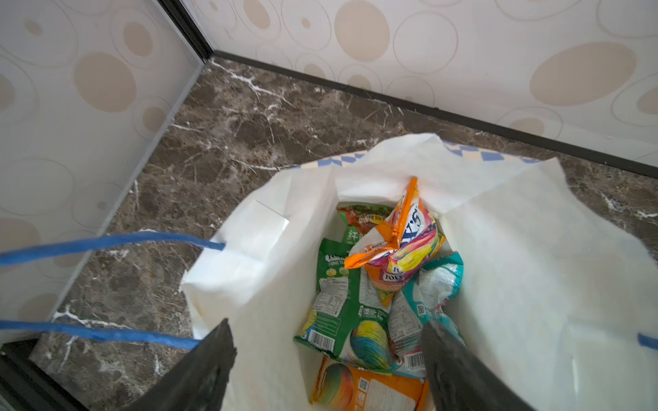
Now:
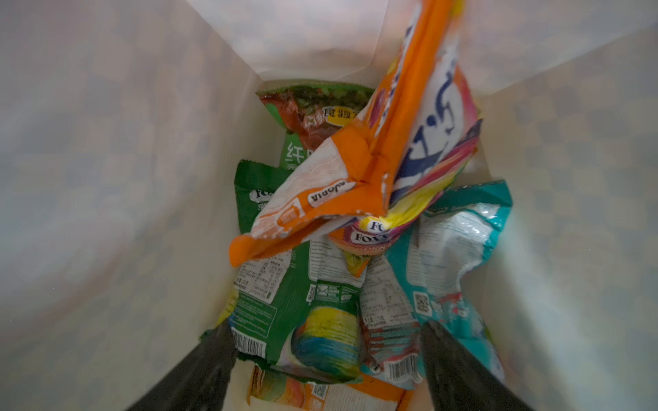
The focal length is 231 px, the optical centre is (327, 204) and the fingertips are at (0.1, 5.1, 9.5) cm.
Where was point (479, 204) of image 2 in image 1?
[448, 264]
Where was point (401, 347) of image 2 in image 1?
[413, 345]
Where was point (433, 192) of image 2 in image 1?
[422, 255]
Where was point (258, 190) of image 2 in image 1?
[330, 255]
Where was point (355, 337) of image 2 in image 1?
[386, 344]
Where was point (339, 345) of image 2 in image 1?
[376, 344]
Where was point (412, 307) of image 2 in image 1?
[416, 315]
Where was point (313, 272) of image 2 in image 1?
[361, 300]
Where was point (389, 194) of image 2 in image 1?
[399, 244]
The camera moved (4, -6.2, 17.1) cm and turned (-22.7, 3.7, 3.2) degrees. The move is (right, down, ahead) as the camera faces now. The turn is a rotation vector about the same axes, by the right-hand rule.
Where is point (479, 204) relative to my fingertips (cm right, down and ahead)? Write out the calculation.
Match in image 1: (448, 264)
Lens distortion: small
Corrected for the turn = (448, 264) rotated by (22.7, -3.7, -3.2) degrees = (428, 164)
Disparity in x = 428 − 479 = -51 px
Pixels from centre = 428 − 327 = 101 px
Depth = (focal length × move right − pixels from centre × move ahead) / disparity = (231 × 4 − 101 × 17.1) / (-51) = (924 − 1727.1) / (-51) = -803.1 / (-51) = 15.7 cm
Right of the camera = (x − centre x) × depth / focal length = (479 − 327) × 15.7 / 231 = 10.3 cm
Down from the camera = (y − centre y) × depth / focal length = (204 − 204) × 15.7 / 231 = 0.0 cm
Offset = (right, down, depth) − fingertips = (10.3, 0.0, 15.7) − (0.1, 5.1, 9.5) = (10.2, -5.1, 6.2) cm
If I closed now, would that point be between the fingertips? no
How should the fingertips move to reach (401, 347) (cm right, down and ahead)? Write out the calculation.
Match in image 1: (413, 345)
Lens distortion: small
Corrected for the turn = (413, 345) rotated by (22.7, -3.7, -3.2) degrees = (390, 234)
Disparity in y = 234 − 347 = -113 px
Pixels from centre = 234 − 204 = 30 px
Depth = (focal length × move down − pixels from centre × move ahead) / disparity = (231 × (-6.2) − 30 × 17.1) / (-113) = (-1432.2 − 513) / (-113) = -1945.2 / (-113) = 17.2 cm
Right of the camera ≈ 5.5 cm
Down from the camera ≈ 10.0 cm
Offset = (right, down, depth) − fingertips = (5.5, 10.0, 17.2) − (0.1, 5.1, 9.5) = (5.4, 4.9, 7.7) cm
If I closed now, would that point be between the fingertips? no
